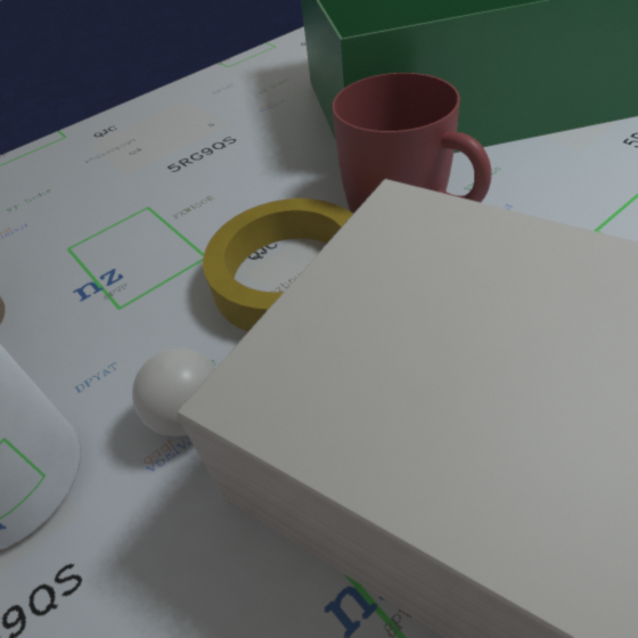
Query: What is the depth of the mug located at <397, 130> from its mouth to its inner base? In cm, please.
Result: 7.2 cm
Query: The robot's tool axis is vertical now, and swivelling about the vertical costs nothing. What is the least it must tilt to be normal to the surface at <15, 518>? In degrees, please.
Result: 90°
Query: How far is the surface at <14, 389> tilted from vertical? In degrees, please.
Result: 0°
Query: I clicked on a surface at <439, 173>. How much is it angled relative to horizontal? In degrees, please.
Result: 86°
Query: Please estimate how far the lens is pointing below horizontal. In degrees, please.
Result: 47°
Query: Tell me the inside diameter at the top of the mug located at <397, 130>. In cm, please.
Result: 7.6 cm
